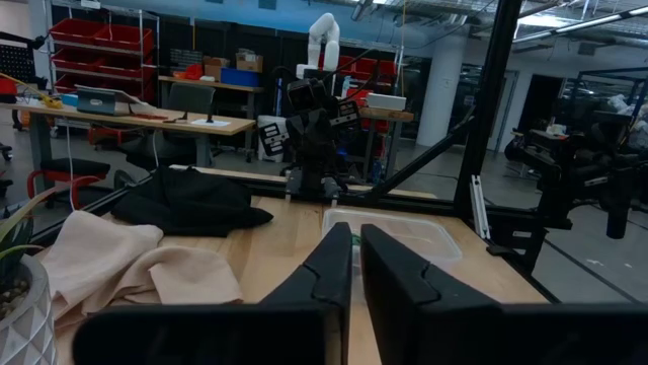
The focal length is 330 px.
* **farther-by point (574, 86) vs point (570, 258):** 7 feet
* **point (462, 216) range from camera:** 3 feet
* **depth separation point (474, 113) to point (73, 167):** 6 feet
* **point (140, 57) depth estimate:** 16 feet
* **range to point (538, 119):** 17 feet
